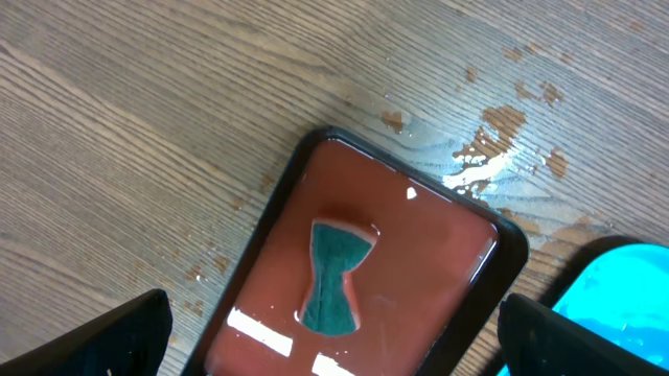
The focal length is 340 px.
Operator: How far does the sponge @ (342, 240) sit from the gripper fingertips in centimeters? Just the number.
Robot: 16.8
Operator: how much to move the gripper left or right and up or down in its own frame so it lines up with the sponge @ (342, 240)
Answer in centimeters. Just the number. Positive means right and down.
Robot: [0.5, 8.0]
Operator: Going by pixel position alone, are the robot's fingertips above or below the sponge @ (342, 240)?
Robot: below
